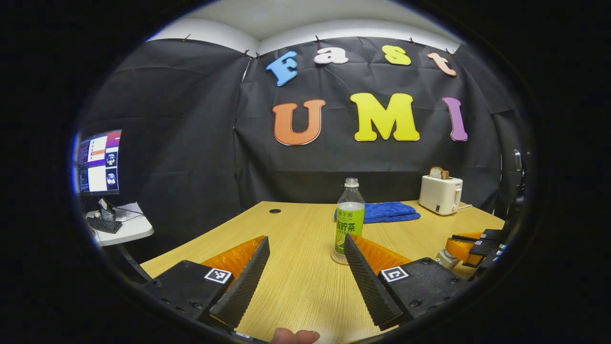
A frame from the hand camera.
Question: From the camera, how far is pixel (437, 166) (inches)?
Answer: Roughly 22.6 in.

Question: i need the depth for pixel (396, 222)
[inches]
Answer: 16.8 in or so.

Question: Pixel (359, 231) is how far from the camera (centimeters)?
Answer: It's about 28.4 cm away.

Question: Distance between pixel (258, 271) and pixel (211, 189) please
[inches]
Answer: roughly 29.9 in

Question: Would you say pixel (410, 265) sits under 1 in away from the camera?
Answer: No

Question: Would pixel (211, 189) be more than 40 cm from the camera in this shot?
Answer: Yes

